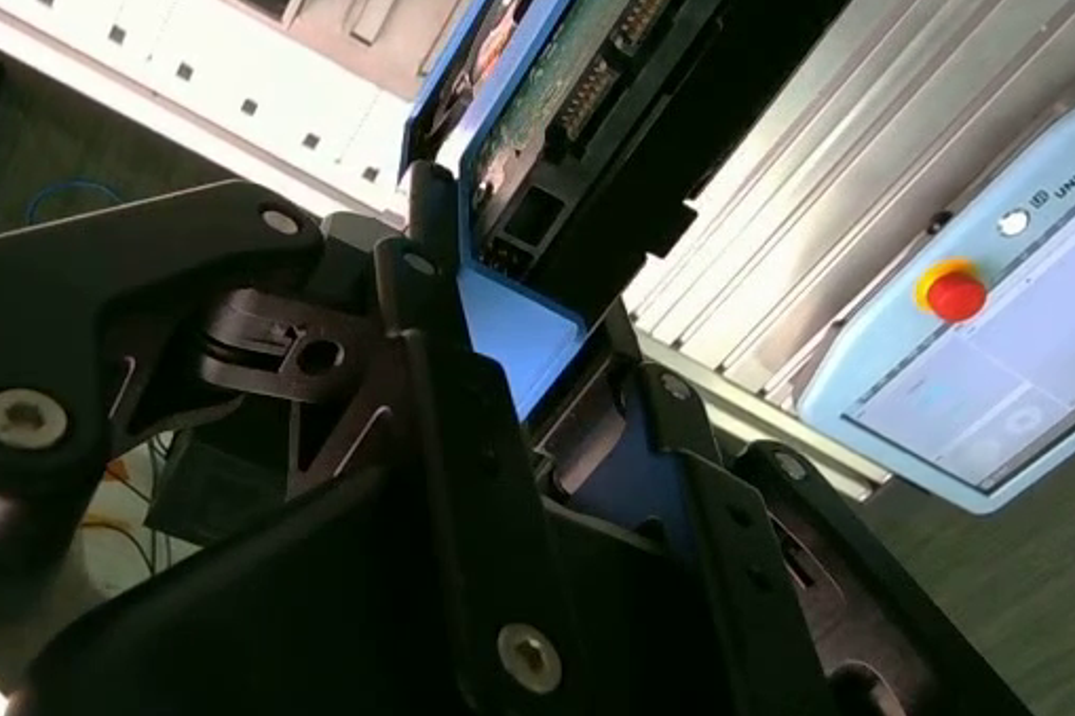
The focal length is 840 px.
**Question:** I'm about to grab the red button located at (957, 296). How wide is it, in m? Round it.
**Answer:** 0.03 meters

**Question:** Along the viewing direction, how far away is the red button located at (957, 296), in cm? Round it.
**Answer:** 48 centimeters

